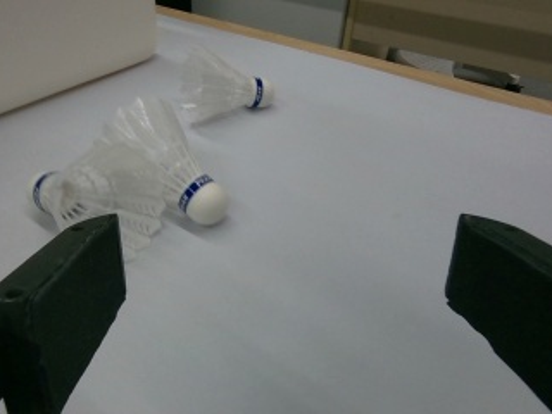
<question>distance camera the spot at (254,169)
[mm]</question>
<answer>268</answer>
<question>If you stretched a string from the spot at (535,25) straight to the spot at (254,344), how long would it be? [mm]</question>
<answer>1416</answer>
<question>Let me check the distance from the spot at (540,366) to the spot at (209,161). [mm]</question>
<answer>231</answer>
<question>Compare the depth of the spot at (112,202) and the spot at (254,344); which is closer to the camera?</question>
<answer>spot at (254,344)</answer>
